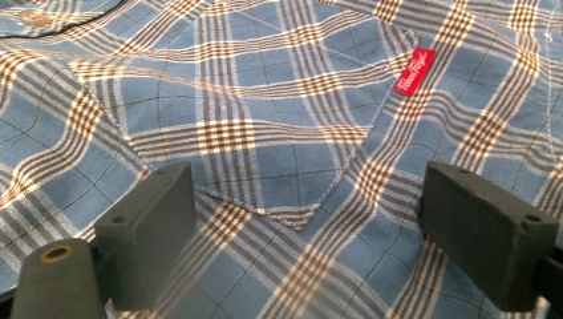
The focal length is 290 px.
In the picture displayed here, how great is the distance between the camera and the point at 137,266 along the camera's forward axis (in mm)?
64

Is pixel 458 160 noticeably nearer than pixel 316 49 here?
Yes

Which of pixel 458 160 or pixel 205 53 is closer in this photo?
pixel 458 160

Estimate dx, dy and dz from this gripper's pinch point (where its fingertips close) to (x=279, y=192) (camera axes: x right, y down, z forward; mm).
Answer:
(-9, 5, -13)

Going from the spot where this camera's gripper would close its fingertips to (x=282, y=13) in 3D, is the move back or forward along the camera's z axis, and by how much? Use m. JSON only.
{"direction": "forward", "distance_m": 0.061}

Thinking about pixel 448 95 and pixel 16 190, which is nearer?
pixel 16 190

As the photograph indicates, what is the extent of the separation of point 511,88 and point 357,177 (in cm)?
8.5

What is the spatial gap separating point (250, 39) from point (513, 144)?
138mm

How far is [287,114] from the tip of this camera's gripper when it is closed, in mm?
29

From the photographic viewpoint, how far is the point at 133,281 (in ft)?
0.211

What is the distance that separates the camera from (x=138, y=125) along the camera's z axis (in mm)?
112

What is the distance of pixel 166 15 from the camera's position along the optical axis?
173mm

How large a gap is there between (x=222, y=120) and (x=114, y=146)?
0.143 feet

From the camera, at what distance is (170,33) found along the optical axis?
0.169m

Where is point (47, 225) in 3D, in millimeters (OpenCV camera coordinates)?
(-78, 22, 95)

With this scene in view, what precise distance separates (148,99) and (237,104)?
0.035 metres

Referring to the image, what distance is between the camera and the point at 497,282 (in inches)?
2.67

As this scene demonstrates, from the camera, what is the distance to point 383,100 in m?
0.136

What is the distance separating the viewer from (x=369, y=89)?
141mm

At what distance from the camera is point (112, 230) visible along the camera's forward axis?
0.205ft

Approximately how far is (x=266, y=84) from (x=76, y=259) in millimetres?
112

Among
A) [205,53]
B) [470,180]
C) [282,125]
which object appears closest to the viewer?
[470,180]

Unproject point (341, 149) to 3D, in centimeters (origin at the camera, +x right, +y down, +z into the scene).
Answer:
(2.3, -0.4, 11.0)

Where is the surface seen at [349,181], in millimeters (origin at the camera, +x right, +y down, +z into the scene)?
(24, 8, 102)

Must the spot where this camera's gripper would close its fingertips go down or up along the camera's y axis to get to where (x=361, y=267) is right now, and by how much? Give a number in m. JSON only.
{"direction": "down", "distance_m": 0.027}

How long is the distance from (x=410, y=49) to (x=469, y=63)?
0.097 ft

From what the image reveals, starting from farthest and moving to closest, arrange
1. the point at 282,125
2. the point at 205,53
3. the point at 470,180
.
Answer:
the point at 205,53 > the point at 282,125 > the point at 470,180
